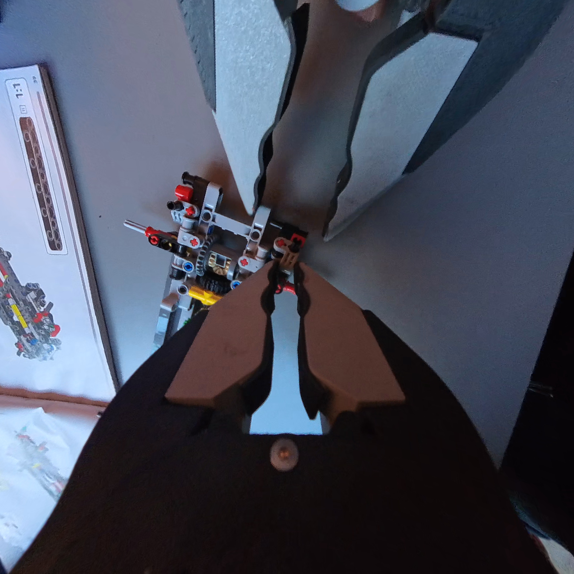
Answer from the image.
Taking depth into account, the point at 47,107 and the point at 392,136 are 0.21 meters apart.
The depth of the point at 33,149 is 0.17 meters.
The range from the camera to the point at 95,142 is 0.16 meters.
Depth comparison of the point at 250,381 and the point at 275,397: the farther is the point at 275,397.
